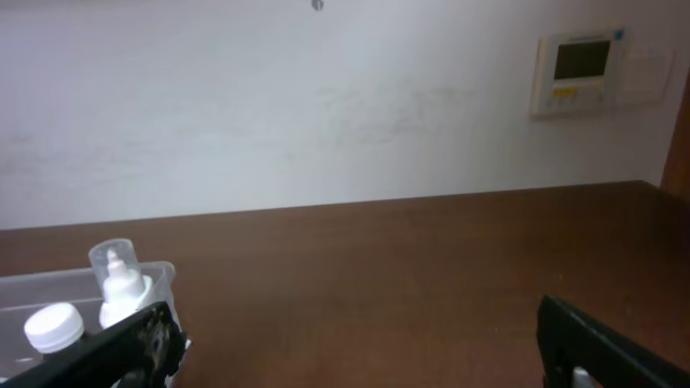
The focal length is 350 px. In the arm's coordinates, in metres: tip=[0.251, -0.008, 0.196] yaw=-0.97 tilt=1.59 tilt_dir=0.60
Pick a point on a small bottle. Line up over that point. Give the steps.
Small bottle: at (54, 328)
Spot straight below the gripper: below the picture
Offset right in the picture ≈ -0.215 m
Offset up in the picture ≈ 0.115 m
Picture right, in the arm's axes = (cos(yaw), sin(yaw)) = (cos(-0.97), sin(-0.97)) = (0.565, -0.825)
Picture up, in the arm's axes = (-sin(yaw), cos(yaw)) = (0.825, 0.565)
Move = offset right × picture right + offset up × picture up = -0.215 × (0.565, -0.825) + 0.115 × (0.825, 0.565) = (-0.027, 0.242) m
Target = tip + move = (0.251, -0.008) + (-0.027, 0.242) = (0.224, 0.234) m
Length of the move = √((-0.027)² + 0.242²) = 0.244 m
Lined up already (within 0.02 m)? 0.244 ≥ 0.02, so no
